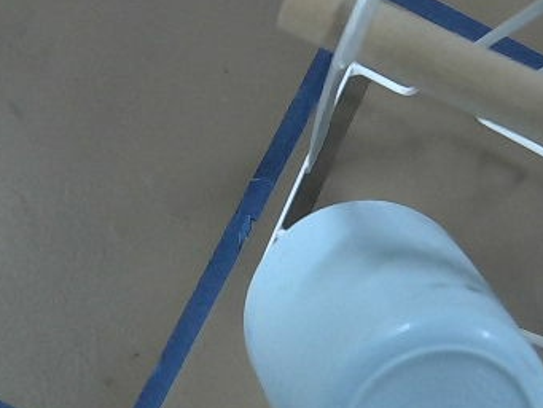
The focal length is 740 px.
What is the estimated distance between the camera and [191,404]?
1.023 feet

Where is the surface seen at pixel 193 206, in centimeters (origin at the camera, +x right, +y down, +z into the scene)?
(-3.3, 0.1, 32.0)

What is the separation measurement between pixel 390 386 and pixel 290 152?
0.590ft

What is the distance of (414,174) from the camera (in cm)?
31.7

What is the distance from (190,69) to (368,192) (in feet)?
0.308

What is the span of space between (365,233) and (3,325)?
7.30 inches

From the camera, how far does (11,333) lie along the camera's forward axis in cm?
31.7

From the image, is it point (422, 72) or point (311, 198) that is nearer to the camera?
point (422, 72)

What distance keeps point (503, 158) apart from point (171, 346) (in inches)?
6.45

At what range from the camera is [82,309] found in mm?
317

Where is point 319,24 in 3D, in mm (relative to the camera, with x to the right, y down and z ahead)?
(10, -36, 149)

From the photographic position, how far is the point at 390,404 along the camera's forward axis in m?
0.152

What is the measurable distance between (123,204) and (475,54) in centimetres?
20.4

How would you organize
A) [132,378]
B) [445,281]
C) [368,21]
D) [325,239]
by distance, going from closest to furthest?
[368,21]
[445,281]
[325,239]
[132,378]

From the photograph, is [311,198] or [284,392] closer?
[284,392]

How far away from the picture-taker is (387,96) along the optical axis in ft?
1.051

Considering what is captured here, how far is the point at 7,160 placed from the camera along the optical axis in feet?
1.063

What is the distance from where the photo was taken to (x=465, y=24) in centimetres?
32.3

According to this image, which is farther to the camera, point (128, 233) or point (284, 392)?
point (128, 233)

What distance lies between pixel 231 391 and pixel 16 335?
3.64 inches

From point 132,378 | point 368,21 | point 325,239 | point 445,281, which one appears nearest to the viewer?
point 368,21

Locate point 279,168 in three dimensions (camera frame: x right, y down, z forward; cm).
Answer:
(0.4, -1.5, 32.0)

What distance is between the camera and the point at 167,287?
317mm
